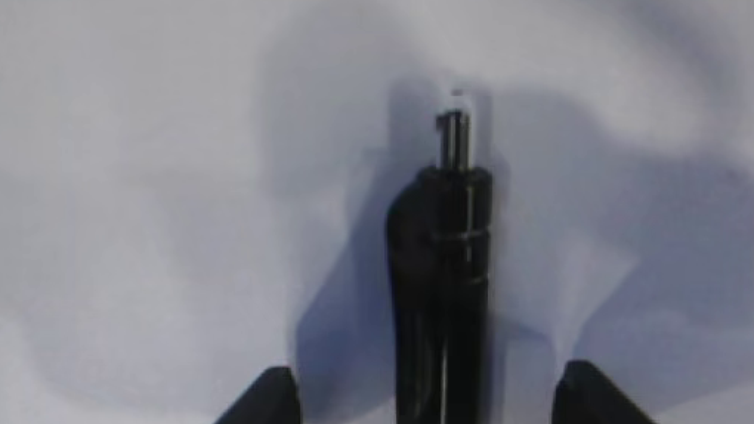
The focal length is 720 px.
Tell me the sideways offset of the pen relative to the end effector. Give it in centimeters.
Right: 0.4 cm.
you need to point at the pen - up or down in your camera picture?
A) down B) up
B
